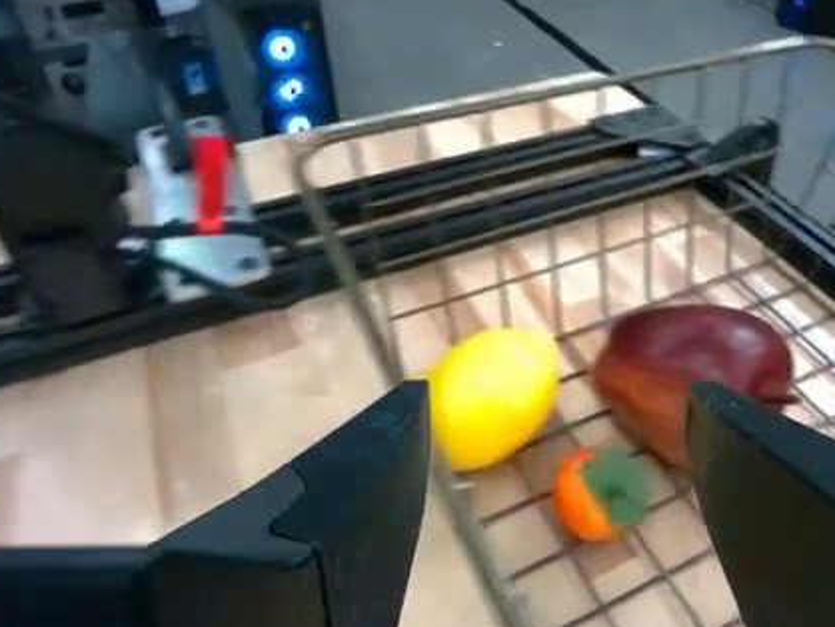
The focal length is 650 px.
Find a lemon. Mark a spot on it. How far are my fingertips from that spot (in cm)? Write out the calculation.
Where the fingertips would meet: at (574, 416), depth ≈ 10.9 cm
Lemon: at (496, 378), depth ≈ 25.7 cm
Forward = object depth - fingertip depth = 25.7 - 10.9 = 14.8 cm
Right of the fingertips ≈ -1.6 cm
Down from the fingertips ≈ 1.0 cm
Total distance = √(forward² + right² + down²) = √(14.8² + (-1.6)² + 1.0²) = 14.9 cm
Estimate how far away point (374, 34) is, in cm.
290.2
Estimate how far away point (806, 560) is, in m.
0.079
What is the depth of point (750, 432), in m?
0.091
